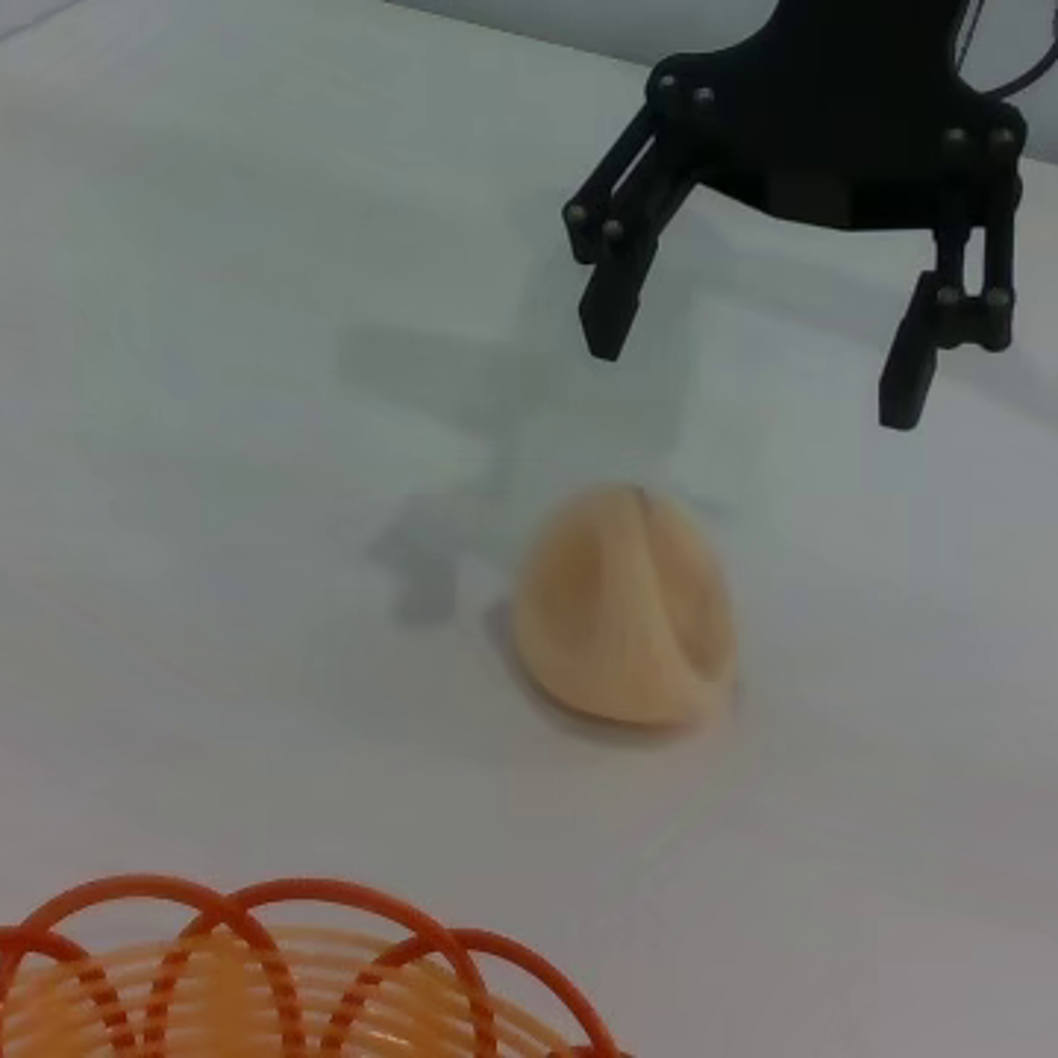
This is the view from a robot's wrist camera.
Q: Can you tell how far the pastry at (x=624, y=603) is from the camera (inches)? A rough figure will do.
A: around 17 inches
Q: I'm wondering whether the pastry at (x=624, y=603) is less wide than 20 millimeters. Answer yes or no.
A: no
